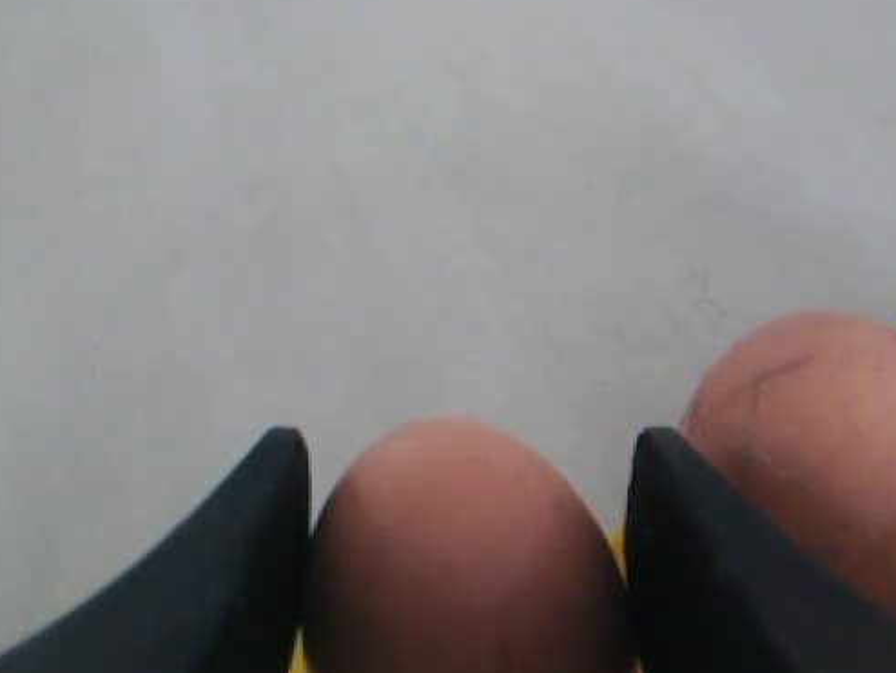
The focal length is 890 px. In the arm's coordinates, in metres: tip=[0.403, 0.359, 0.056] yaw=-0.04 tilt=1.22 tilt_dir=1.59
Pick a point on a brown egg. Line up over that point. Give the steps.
Brown egg: pixel (467, 585)
Spot straight below the gripper: (473, 491)
Offset right in the picture ≈ 0.001 m
Offset up in the picture ≈ -0.019 m
Picture right, in the arm's axes = (cos(yaw), sin(yaw)) = (cos(-0.04), sin(-0.04)) = (0.999, -0.040)
Picture up, in the arm's axes = (-sin(yaw), cos(yaw)) = (0.040, 0.999)
Move = offset right · picture right + offset up · picture up = 0.001 · (0.999, -0.040) + (-0.019) · (0.040, 0.999) = (0.000, -0.019) m
Target = tip + move = (0.403, 0.359) + (0.000, -0.019) = (0.403, 0.340) m
Length of the move = √(0.000² + (-0.019)²) = 0.019 m
Lined up to begin with (within 0.02 m)? 0.019 < 0.02, so yes
